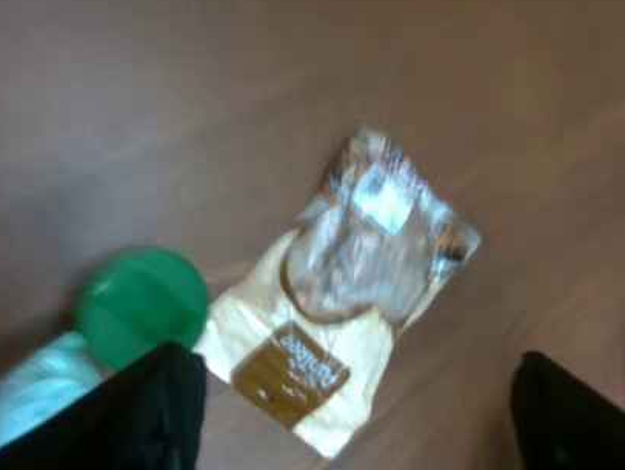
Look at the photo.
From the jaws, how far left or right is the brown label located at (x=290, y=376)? left: 4.8 centimetres
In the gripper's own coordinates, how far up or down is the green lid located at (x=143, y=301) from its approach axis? down: 9.2 centimetres
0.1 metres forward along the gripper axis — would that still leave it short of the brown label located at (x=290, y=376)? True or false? true
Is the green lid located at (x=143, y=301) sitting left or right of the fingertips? left
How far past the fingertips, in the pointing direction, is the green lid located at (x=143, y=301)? 13.8 centimetres
